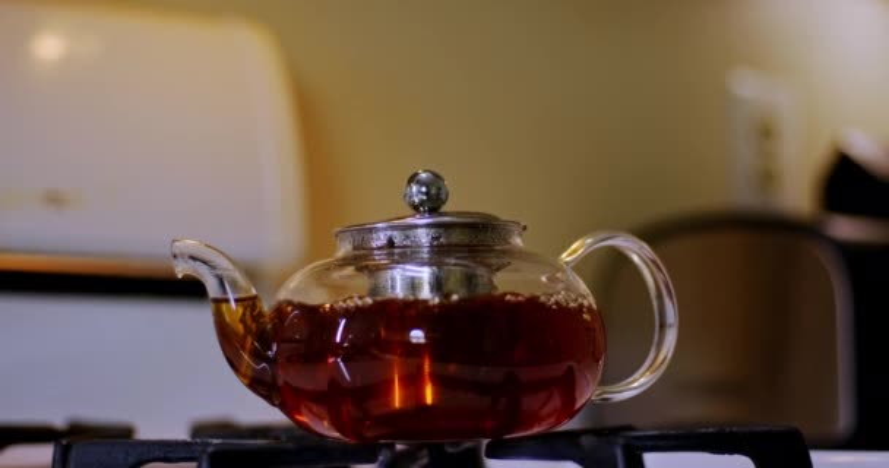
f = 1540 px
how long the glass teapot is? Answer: 6.9 inches
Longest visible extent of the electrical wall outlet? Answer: 4.4 inches
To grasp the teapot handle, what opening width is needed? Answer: 1.8 inches
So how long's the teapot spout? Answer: 2.9 inches
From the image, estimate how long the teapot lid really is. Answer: 2.9 inches
